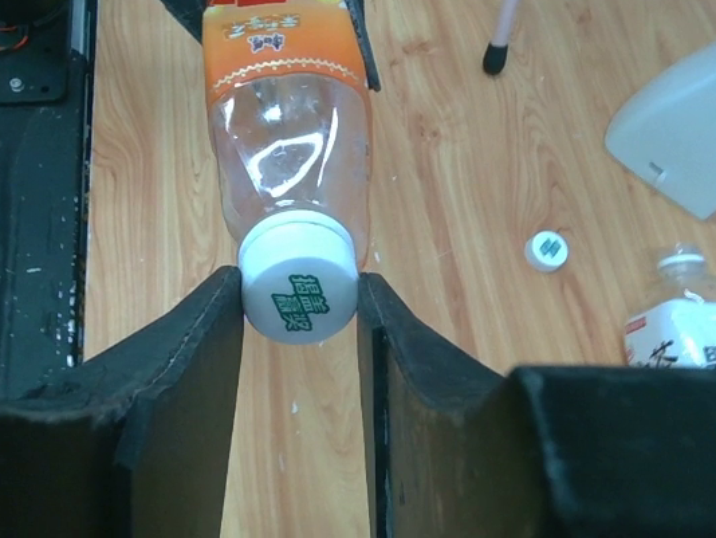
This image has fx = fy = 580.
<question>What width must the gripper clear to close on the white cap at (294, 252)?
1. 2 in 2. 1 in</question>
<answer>2</answer>
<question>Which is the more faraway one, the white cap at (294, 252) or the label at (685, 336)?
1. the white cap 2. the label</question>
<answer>2</answer>
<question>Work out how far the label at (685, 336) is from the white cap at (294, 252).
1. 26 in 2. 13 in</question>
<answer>2</answer>
